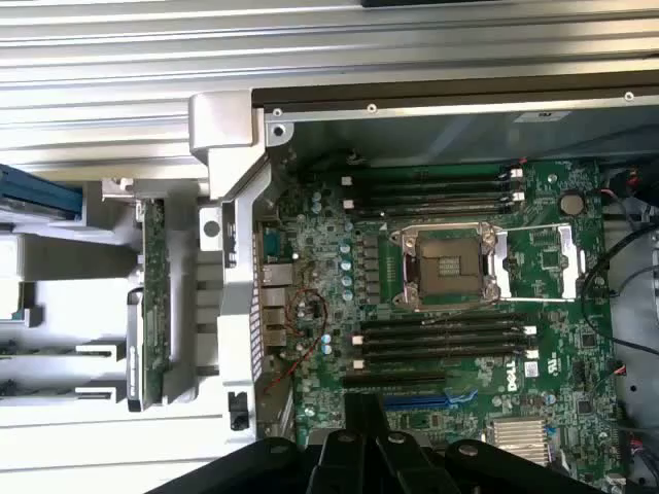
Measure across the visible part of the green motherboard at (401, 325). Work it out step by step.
True span ≈ 27.9 cm
Opposite edges: (271, 327), (585, 324)
Apparent span = √((585 − 271)² + (327 − 324)²) = 314 px
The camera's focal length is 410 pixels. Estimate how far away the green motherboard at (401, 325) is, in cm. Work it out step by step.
Distance from the camera = focal length × true span / apparent span = 410 × 27.9 / 314 = 36.4 cm
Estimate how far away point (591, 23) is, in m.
0.385
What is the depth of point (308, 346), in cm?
35.9
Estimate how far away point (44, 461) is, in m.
0.373
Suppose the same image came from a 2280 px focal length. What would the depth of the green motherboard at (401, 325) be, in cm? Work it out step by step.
Distance from the camera = focal length × true span / apparent span = 2280 × 27.9 / 314 = 202.6 cm
